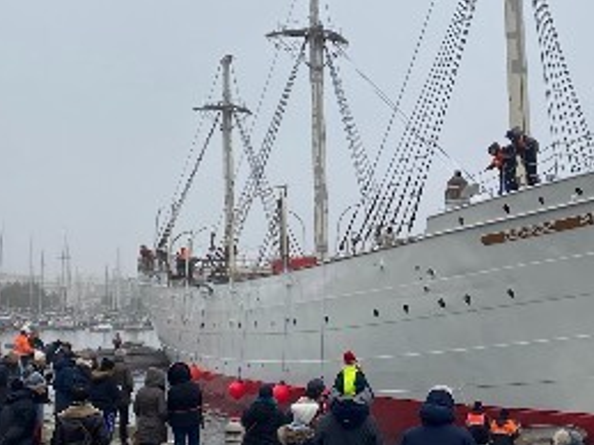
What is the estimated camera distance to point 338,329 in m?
26.7

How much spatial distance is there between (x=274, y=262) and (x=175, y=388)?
2217 centimetres

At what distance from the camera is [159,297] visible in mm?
53519

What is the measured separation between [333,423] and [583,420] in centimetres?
1210

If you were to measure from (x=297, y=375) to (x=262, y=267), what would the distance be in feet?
33.5

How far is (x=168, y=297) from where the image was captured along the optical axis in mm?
50307

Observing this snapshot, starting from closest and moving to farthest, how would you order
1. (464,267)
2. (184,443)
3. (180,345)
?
(184,443) < (464,267) < (180,345)

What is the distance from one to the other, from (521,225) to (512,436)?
13.3 ft

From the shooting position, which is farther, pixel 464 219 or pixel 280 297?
pixel 280 297

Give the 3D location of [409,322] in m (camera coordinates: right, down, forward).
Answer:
(2.42, 2.14, 23.14)

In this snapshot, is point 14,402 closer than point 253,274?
Yes

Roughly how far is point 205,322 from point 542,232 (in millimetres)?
24931

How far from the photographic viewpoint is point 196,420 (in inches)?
556

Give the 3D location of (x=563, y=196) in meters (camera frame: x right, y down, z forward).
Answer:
(4.84, -0.48, 19.25)

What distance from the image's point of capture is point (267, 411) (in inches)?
368

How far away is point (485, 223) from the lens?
67.5 ft

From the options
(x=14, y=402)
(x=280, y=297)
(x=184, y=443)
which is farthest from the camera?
(x=280, y=297)

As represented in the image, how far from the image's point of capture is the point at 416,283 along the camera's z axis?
74.4 ft

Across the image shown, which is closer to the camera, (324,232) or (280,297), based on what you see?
(280,297)

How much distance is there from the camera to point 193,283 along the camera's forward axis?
45.3 m

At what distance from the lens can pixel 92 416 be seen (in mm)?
9672

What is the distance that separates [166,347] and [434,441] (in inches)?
1970

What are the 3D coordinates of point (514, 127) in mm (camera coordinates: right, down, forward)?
(4746, -2078, 23175)
